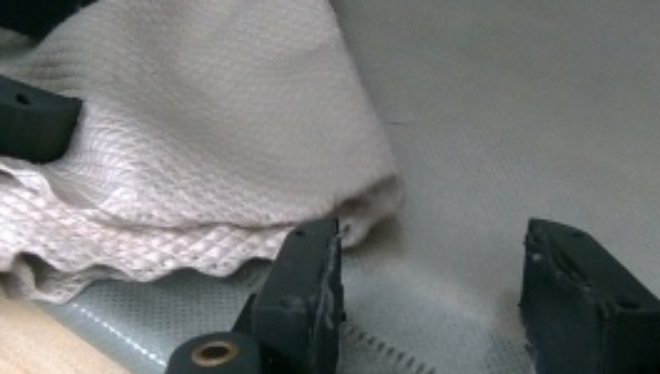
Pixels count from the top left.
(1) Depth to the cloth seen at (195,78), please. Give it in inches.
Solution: approx. 5.8 inches
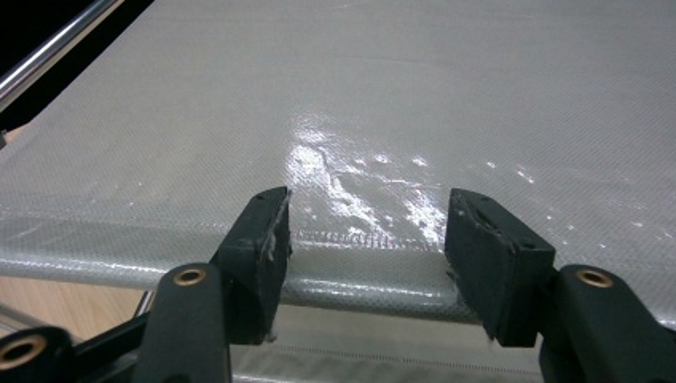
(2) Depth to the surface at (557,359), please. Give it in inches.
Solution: approx. 2.5 inches
